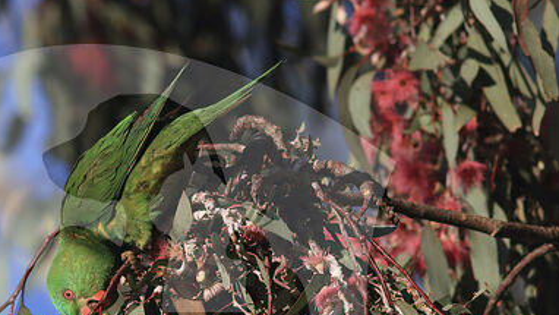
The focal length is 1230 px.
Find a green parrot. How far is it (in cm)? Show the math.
Position in the image: (120, 199)
Opposite edges: (53, 302), (272, 68)
Apparent size = √((272 - 53)² + (302 - 68)²) = 320 px
Actual size ≈ 20.2 cm
Distance from the camera = focal length × actual size / apparent size = 1230 × 20.2 / 320 = 77.6 cm
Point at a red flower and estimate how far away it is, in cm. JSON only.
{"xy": [372, 21], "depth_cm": 92.7}
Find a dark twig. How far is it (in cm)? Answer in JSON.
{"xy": [508, 284], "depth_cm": 81.7}
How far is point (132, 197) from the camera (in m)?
0.780
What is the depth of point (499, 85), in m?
0.880
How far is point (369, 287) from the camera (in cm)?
69.8
